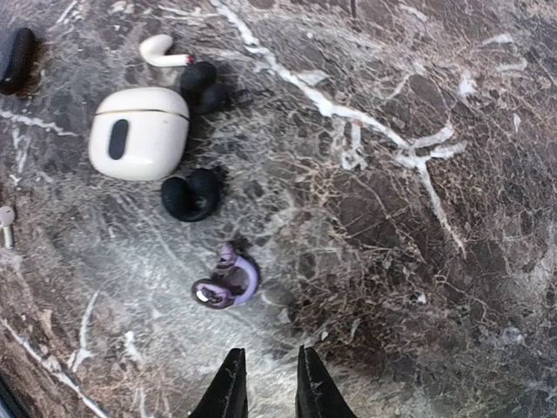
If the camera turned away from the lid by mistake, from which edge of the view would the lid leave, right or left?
left
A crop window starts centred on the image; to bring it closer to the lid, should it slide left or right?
left
